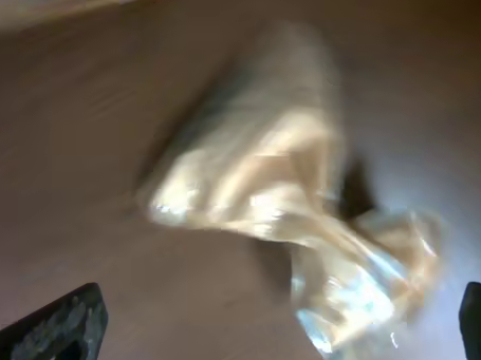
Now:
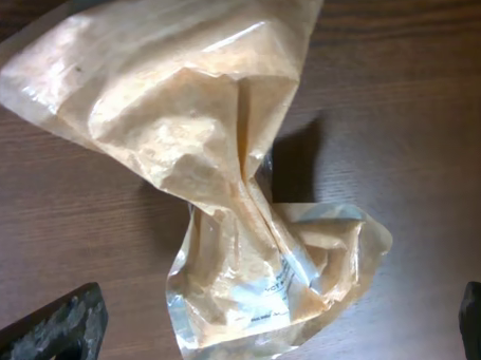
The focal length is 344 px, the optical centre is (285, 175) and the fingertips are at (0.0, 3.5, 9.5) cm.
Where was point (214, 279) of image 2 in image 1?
[323, 289]
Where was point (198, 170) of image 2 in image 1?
[286, 218]
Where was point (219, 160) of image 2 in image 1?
[297, 206]
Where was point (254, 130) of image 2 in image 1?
[311, 179]
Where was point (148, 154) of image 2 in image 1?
[251, 220]
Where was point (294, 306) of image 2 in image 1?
[391, 293]
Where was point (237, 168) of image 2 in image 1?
[310, 207]
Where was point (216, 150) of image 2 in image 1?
[292, 200]
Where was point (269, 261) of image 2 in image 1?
[357, 263]
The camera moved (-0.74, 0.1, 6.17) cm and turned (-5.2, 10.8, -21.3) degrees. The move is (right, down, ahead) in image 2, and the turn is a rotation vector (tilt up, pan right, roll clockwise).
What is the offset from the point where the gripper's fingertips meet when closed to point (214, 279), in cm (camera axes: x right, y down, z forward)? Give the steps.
In image 1: (323, 289)
Lens distortion: small
With the camera's turn undone = (323, 289) rotated by (5.2, -10.8, 21.3) degrees = (222, 251)
Parallax in y = 251 − 279 = -28 px
Pixels from centre = 251 − 175 = 76 px
Depth = (focal length × move down − pixels from centre × move ahead) ÷ parallax = (344 × 0.1 − 76 × 6.17) ÷ (-28) = (34.4 − 468.92) ÷ (-28) = -434.52 ÷ (-28) = 15.5 cm
Right of the camera = (x − centre x) × depth ÷ focal length = (214 − 285) × 15.5 ÷ 344 = -3.2 cm
Down from the camera = (y − centre y) × depth ÷ focal length = (279 − 175) × 15.5 ÷ 344 = 4.7 cm
Offset = (right, down, depth) − fingertips = (-3.2, 4.7, 15.5) − (0.0, 3.5, 9.5) = (-3.2, 1.2, 6.0) cm
Between the fingers? no
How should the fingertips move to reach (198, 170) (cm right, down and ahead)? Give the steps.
In image 1: (286, 218)
Lens distortion: small
With the camera's turn undone = (286, 218) rotated by (5.2, -10.8, 21.3) degrees = (212, 173)
Parallax in x = 212 − 198 = 14 px
Pixels from centre = 212 − 285 = -73 px
Depth = (focal length × move right − pixels from centre × move ahead) ÷ parallax = (344 × (-0.74) − (-73) × 6.17) ÷ 14 = (-254.56 − (-450.41)) ÷ 14 = 195.85 ÷ 14 = 14.0 cm
Right of the camera = (x − centre x) × depth ÷ focal length = (198 − 285) × 14.0 ÷ 344 = -3.5 cm
Down from the camera = (y − centre y) × depth ÷ focal length = (170 − 175) × 14.0 ÷ 344 = -0.2 cm
Offset = (right, down, depth) − fingertips = (-3.5, -0.2, 14.0) − (0.0, 3.5, 9.5) = (-3.5, -3.7, 4.5) cm
Between the fingers? no
